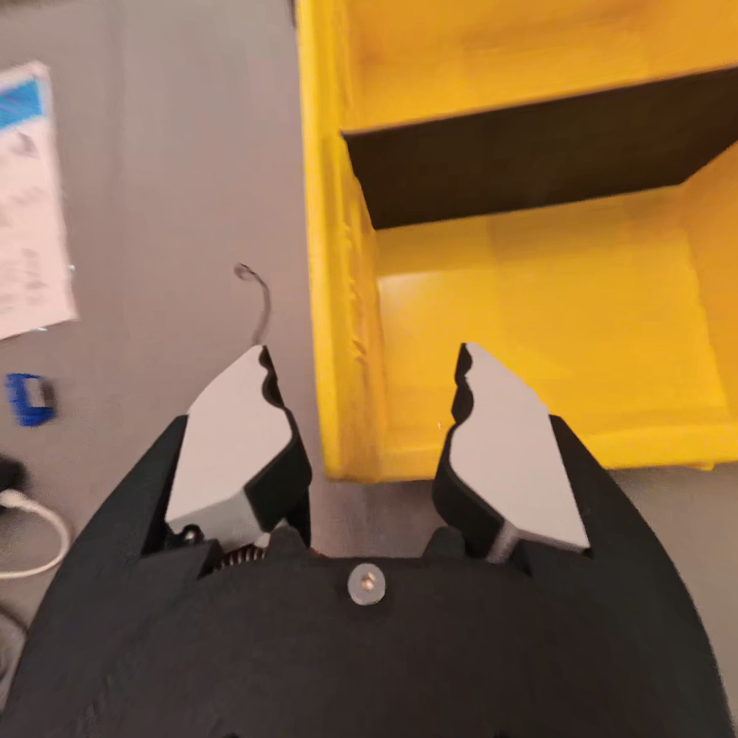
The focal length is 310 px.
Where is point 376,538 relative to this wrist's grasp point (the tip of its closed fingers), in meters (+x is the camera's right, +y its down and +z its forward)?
(0.004, 0.110, 0.039)

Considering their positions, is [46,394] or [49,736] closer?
[49,736]

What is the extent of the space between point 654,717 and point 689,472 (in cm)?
19.2

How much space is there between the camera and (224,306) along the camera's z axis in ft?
0.694

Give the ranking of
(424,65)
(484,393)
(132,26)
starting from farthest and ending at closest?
1. (132,26)
2. (424,65)
3. (484,393)

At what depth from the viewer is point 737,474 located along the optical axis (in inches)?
6.52

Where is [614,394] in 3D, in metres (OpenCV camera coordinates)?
(0.139, 0.015, 0.175)

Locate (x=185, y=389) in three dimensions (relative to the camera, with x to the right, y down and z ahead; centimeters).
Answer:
(-12.2, 1.4, 20.6)

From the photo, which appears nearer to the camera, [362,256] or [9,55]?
[362,256]

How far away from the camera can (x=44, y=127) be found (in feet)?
0.999

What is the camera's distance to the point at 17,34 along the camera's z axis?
32.4 cm

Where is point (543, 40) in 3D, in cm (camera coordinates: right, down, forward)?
(11.7, -22.0, 20.7)

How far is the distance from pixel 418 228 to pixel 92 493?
0.321 meters

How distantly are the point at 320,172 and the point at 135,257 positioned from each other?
0.191 meters

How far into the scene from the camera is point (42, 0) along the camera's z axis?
0.326 metres

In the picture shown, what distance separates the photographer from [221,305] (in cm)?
21.2

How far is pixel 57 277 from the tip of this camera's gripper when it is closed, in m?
0.323

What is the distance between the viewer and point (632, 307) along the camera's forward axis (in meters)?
0.180

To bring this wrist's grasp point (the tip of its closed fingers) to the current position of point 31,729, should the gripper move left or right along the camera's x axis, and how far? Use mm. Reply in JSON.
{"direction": "left", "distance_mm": 43}

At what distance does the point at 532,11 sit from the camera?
200 millimetres

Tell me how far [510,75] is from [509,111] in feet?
0.421

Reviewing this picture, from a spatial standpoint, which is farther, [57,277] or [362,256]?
[57,277]

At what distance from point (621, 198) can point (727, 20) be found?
8.0 centimetres

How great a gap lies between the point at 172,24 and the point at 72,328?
0.863ft

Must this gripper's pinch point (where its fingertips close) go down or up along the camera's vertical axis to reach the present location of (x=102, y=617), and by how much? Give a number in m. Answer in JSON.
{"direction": "down", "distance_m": 0.050}

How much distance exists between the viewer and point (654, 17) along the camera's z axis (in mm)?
191

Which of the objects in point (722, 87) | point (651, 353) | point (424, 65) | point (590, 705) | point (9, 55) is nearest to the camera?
point (590, 705)
